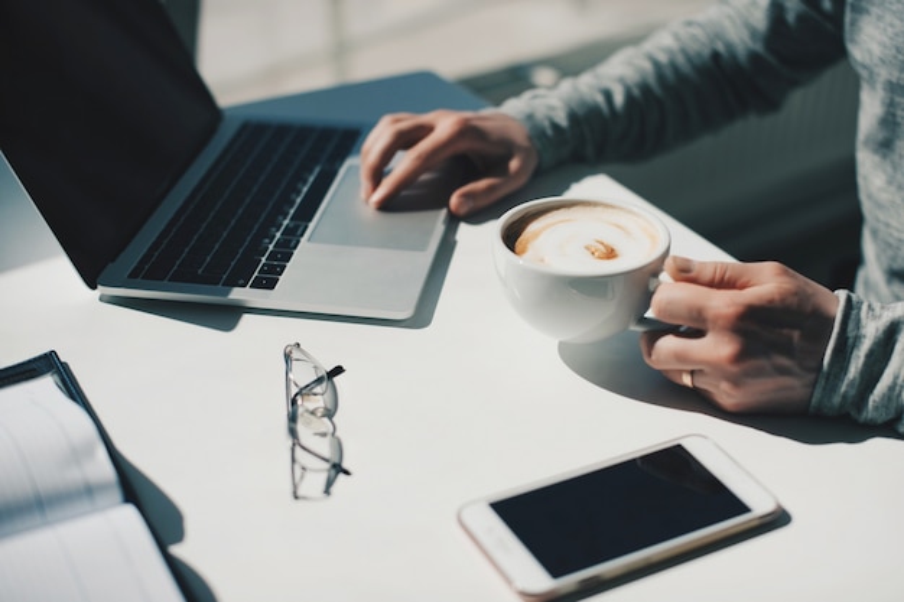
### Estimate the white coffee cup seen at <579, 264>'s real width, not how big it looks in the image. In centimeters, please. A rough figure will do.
Looks like 10 centimeters.

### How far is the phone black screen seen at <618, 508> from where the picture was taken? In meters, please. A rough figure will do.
Around 0.68 meters.

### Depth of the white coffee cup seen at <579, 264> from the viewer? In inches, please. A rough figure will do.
It's about 30 inches away.

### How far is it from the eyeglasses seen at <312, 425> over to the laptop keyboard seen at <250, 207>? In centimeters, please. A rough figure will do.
Roughly 25 centimeters.

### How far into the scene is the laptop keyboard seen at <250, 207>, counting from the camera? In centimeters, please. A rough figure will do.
94 centimeters, roughly.

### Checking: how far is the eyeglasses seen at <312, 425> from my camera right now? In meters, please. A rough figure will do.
Somewhere near 0.75 meters.

